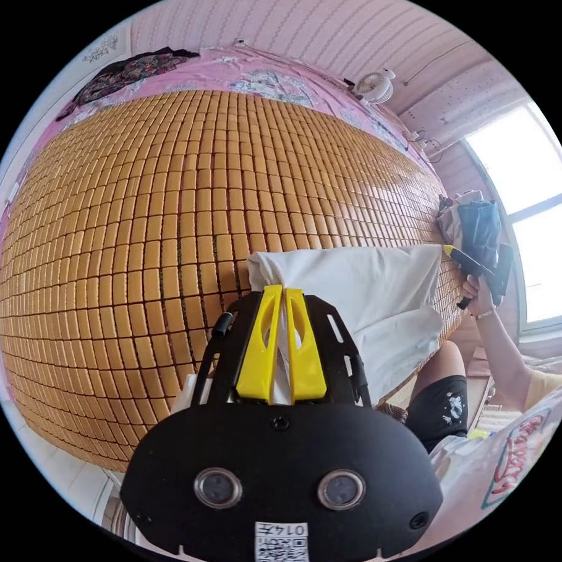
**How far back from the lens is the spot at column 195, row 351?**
roughly 0.18 m

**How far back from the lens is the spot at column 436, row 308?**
roughly 0.38 m

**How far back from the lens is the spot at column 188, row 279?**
roughly 0.19 m

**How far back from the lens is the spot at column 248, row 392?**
roughly 0.06 m

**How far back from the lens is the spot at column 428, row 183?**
roughly 0.60 m

